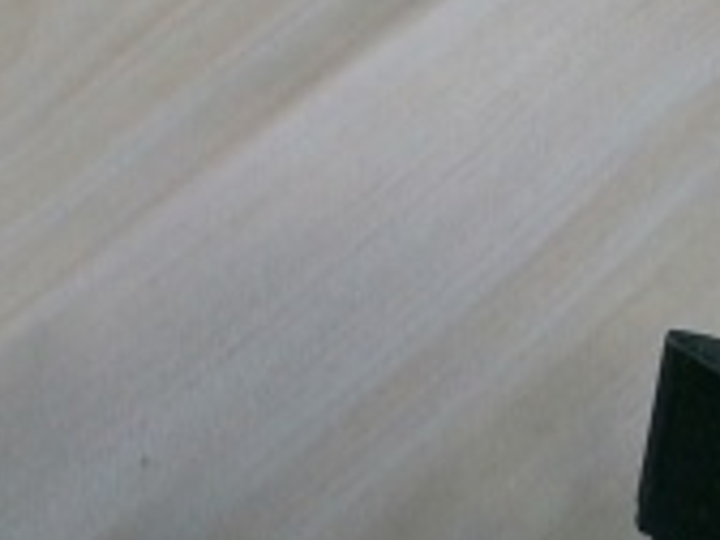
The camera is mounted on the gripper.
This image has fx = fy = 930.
Between the spot at pixel (49,516) and the spot at pixel (507,237), the more distant from the lens is the spot at pixel (507,237).
The depth of the spot at pixel (675,306) is 0.141 meters.
The spot at pixel (383,392) has a depth from the camera of 0.133 meters.
Relative to the camera, the spot at pixel (576,456) sits at a depth of 0.130 meters.
Seen from the camera, the spot at pixel (169,409) lies at a depth of 0.130 meters.
From where the picture was taken, the spot at pixel (45,220) is about 0.144 meters away.
